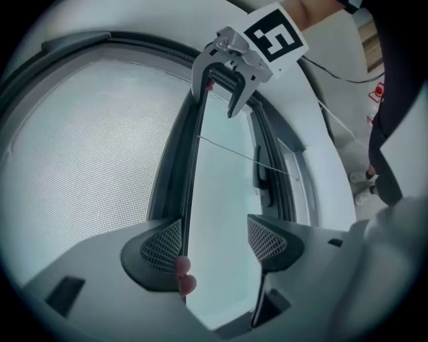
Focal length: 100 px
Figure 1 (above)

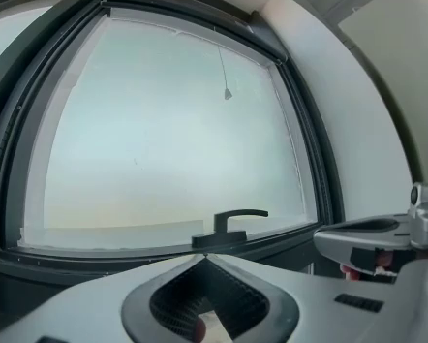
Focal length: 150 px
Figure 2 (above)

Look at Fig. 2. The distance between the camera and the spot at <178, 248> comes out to 227 mm.
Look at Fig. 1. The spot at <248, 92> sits 153 mm from the camera.
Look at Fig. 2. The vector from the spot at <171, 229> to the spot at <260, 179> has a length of 269 mm.
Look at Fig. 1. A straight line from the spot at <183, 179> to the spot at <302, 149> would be 975 mm long.
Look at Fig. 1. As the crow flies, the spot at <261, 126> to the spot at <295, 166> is 600 mm.
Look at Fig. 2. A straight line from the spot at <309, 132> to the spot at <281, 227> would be 371 mm long.
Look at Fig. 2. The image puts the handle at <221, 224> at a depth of 273 mm.
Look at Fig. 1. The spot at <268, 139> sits 309 mm from the camera.
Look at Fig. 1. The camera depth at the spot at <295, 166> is 682 mm.
